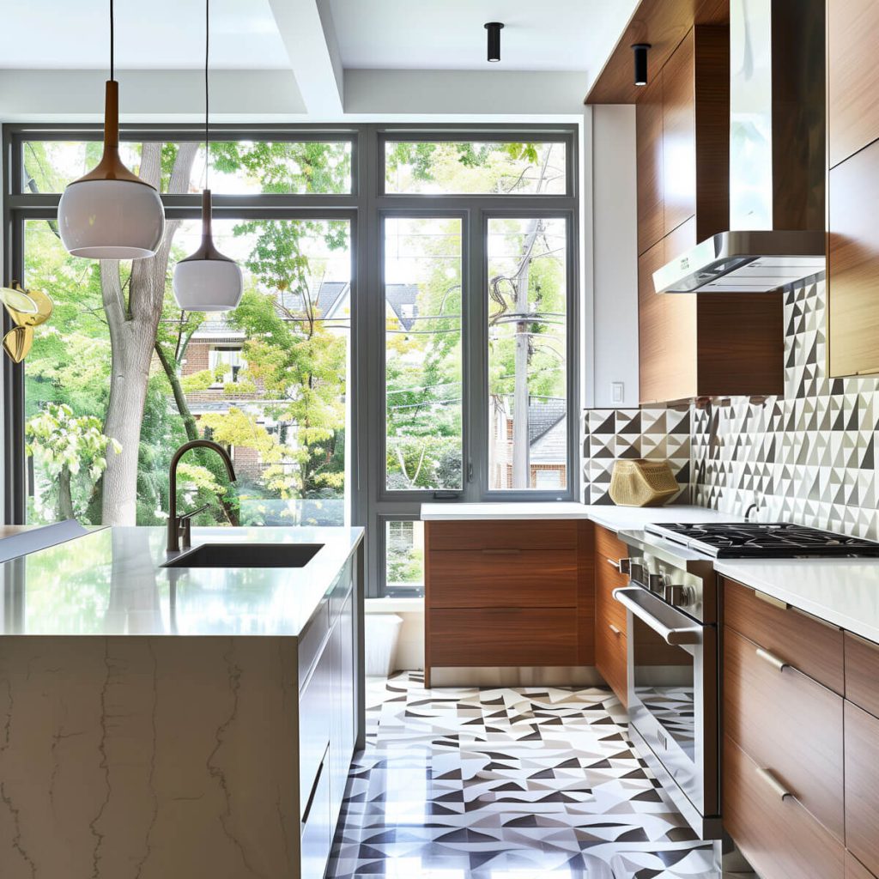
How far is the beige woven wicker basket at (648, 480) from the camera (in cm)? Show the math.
Edge pixels: (608, 489), (679, 489)
True size ≈ 34.4 cm
Size in pixels = 679 − 608 = 71 px
Focal length ≈ 790 px
Depth = focal length × true size ÷ size in pixels = 790 × 34.4 ÷ 71 = 382.8 cm
